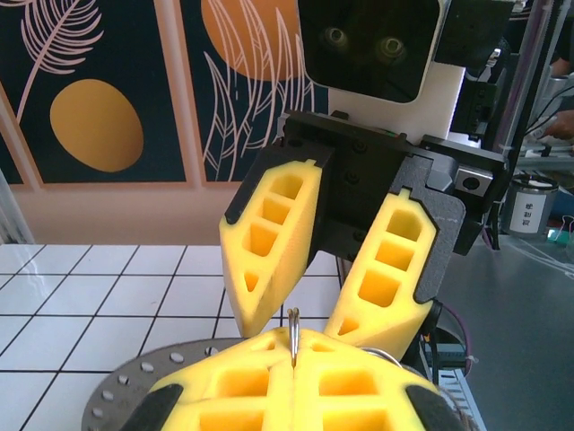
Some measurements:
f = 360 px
Prompt: Compared with point (412, 143), is point (39, 33) closer to the camera? Return a boolean.
Response: False

Prompt: Compared with point (306, 394), is point (235, 169) closer to the camera? Return a boolean.
Response: False

Prompt: Compared with point (394, 239), is point (283, 130) closer to the camera? Return a boolean.
Response: False

Prompt: For the log: distance between point (412, 143) and point (39, 33)?
Response: The segment joining point (412, 143) and point (39, 33) has a length of 709 millimeters.

